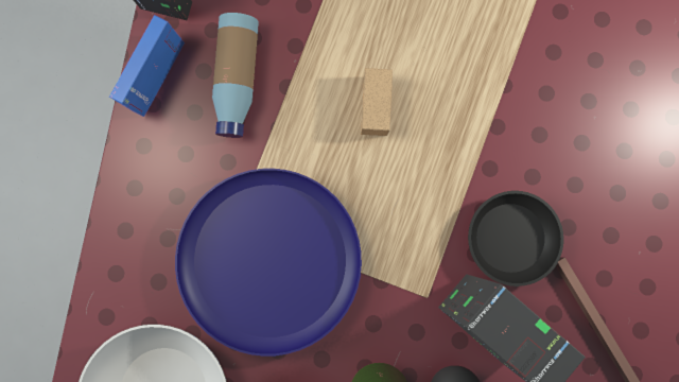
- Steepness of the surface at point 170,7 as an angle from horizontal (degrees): 90 degrees
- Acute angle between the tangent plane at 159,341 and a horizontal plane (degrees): 45 degrees
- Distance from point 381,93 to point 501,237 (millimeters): 208 millimetres
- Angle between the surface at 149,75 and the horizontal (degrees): 90 degrees
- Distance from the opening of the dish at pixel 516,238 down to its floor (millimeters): 21 millimetres
